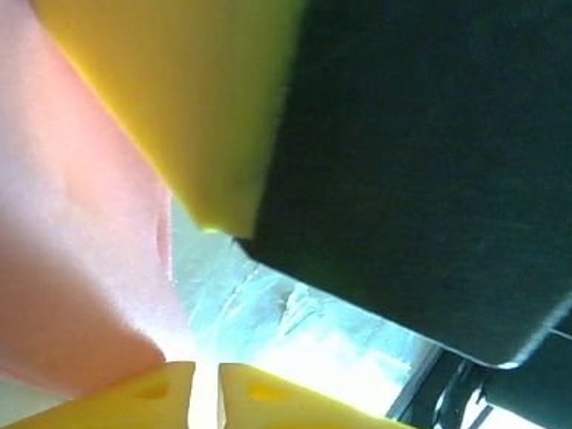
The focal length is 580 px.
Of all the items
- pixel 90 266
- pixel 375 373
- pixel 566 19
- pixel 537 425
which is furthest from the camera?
pixel 537 425

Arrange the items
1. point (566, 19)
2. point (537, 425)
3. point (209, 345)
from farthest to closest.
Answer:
point (537, 425) > point (209, 345) > point (566, 19)

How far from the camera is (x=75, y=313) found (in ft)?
0.281

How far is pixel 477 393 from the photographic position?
0.362 m

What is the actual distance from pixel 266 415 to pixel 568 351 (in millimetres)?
315

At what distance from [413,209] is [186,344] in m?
0.075

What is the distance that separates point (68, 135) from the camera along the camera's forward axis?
0.244 ft

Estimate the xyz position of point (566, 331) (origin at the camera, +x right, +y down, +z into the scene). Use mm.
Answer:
(32, 13, 73)

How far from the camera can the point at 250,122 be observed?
0.153 feet

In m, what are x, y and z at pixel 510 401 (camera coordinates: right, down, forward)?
(0.127, 0.106, 0.356)

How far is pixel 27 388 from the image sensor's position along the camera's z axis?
82 millimetres

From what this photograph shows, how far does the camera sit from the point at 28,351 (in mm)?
80

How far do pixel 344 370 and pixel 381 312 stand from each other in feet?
0.478

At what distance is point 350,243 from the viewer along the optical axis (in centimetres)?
5.5

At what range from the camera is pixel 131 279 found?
94 mm

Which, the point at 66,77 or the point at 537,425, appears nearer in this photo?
the point at 66,77

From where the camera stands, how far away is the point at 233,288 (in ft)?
0.404

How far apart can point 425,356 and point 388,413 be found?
3.7cm

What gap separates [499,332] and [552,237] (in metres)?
0.014

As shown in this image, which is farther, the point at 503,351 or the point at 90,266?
the point at 90,266

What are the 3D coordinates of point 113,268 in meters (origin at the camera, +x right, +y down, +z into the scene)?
(-0.027, 0.009, 0.090)

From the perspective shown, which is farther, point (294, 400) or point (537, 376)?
point (537, 376)
